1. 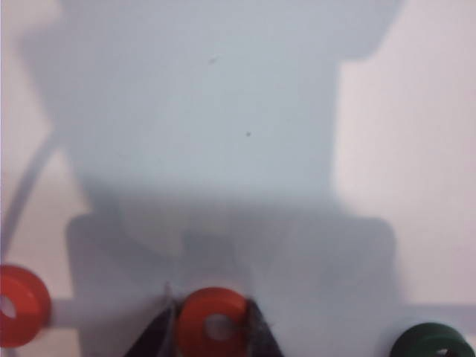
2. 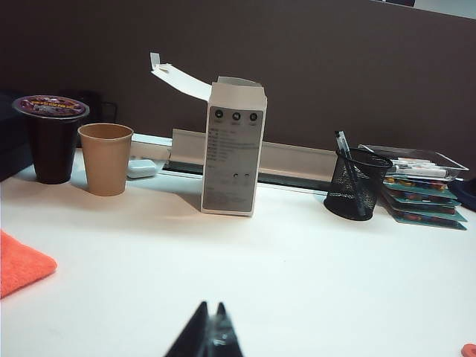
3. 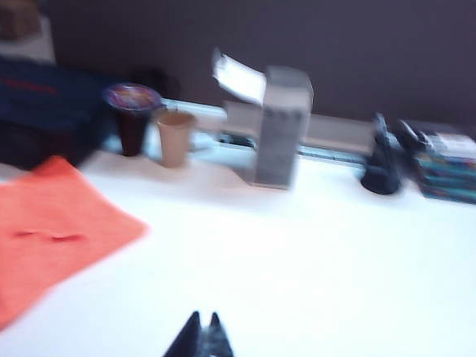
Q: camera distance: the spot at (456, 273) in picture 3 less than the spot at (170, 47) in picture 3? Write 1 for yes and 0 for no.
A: 1
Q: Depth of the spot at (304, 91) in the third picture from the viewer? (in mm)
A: 571
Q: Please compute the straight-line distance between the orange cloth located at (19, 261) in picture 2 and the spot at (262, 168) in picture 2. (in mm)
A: 483
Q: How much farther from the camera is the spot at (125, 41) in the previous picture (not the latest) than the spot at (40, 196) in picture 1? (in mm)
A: 556
